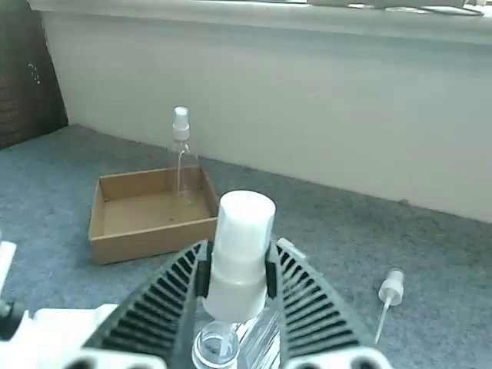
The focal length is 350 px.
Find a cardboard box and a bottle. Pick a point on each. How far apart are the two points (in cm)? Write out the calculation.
Cardboard box: at (139, 221), depth ≈ 48.2 cm
Bottle: at (187, 182), depth ≈ 52.4 cm
Gap in the image plane ≈ 7.9 cm
Depth gap = 52.4 - 48.2 = 4.2 cm
Distance = sqrt(gap in the image plane^2 + depth gap^2) = sqrt(7.9^2 + 4.2^2) = 8.9 cm
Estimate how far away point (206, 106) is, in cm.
60.2
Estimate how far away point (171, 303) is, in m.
0.095
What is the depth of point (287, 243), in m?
0.416
